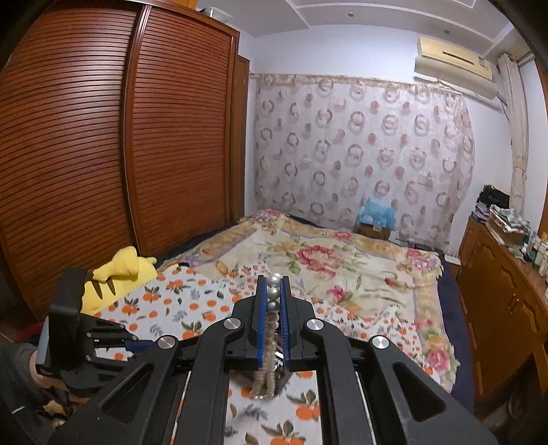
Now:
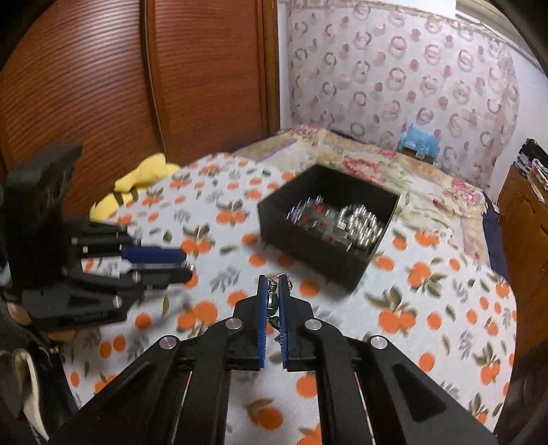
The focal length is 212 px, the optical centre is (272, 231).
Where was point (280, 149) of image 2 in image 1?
[240, 240]
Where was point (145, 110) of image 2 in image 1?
[119, 197]
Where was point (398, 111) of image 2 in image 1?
[356, 187]
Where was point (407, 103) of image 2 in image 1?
[365, 178]
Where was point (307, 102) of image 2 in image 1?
[270, 183]
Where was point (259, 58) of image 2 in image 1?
[225, 146]
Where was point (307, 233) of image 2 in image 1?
hidden
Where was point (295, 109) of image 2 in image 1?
[258, 190]
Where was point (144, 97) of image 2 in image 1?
[118, 184]
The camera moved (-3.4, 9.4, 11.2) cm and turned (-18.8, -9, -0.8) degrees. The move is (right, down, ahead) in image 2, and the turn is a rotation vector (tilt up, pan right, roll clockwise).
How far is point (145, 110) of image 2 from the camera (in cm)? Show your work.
In image 1: (119, 197)
Lens distortion: too large to triangulate
Depth: about 66.7 cm
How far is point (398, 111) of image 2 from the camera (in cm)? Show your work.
In image 1: (356, 187)
Lens distortion: too large to triangulate
Depth: about 142.7 cm
